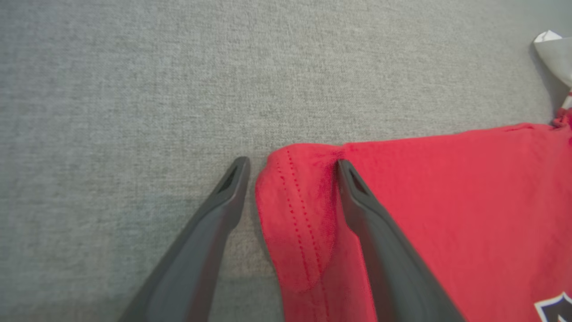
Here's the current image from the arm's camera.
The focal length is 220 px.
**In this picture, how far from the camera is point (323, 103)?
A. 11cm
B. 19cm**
A

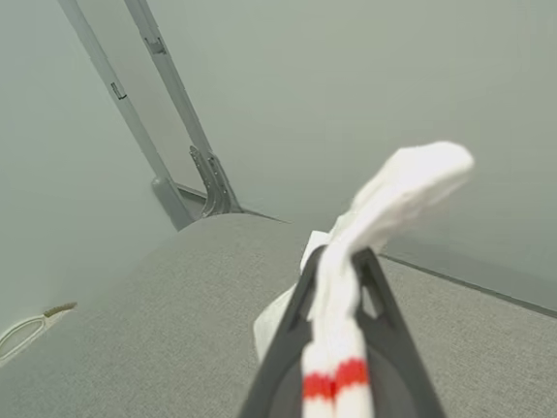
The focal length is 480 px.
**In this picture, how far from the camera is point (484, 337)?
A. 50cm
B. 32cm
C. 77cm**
B

